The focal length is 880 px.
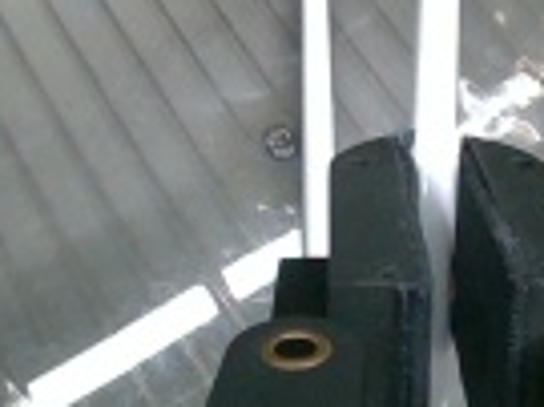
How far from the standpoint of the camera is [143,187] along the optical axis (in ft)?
0.58

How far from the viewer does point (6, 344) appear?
0.17 meters

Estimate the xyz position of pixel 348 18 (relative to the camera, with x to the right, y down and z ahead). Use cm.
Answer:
(1.7, -4.1, 19.2)

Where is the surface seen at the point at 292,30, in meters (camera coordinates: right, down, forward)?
(0.005, -0.038, 0.191)

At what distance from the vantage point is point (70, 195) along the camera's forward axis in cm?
17.7

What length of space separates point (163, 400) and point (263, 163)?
5.0 cm

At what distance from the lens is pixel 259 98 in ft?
0.61

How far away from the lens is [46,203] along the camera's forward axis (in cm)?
17.7

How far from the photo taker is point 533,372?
0.252 ft

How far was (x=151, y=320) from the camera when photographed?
0.17 metres

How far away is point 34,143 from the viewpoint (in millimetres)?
181

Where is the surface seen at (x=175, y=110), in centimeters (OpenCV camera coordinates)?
(-2.0, -1.9, 18.4)

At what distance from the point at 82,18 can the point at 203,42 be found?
2.7cm

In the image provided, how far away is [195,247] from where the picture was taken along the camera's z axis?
0.566ft

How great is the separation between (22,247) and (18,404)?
0.097ft
